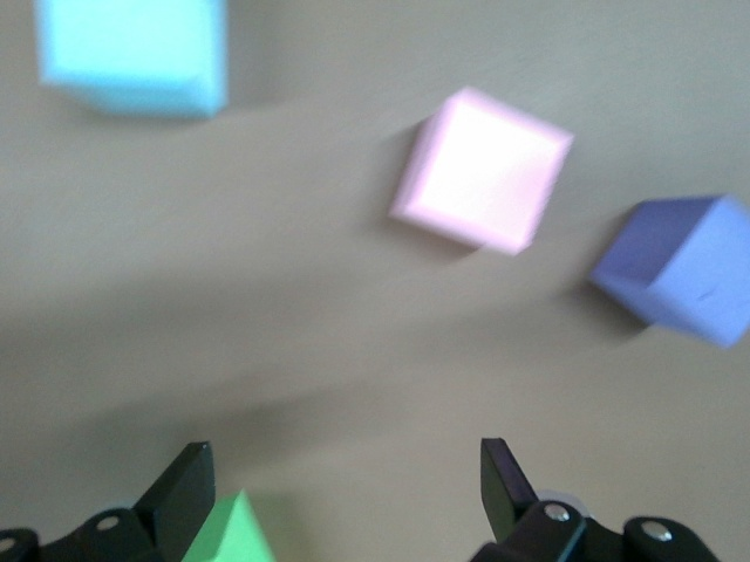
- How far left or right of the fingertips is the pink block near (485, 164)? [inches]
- right: 2.5 inches
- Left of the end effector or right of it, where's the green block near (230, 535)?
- left
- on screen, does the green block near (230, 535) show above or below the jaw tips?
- below
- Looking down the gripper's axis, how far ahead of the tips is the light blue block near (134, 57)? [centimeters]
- 5.1 centimeters
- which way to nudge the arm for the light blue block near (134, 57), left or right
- left
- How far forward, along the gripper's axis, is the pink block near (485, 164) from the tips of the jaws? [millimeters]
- 67 millimeters
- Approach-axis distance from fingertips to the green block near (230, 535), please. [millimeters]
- 81 millimeters
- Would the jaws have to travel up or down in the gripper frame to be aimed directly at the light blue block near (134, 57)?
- up
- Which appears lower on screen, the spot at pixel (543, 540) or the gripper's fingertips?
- the spot at pixel (543, 540)
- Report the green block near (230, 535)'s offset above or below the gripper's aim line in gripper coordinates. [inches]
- down: 3.7 inches
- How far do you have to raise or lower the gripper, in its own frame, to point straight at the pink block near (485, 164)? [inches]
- up: 4.3 inches
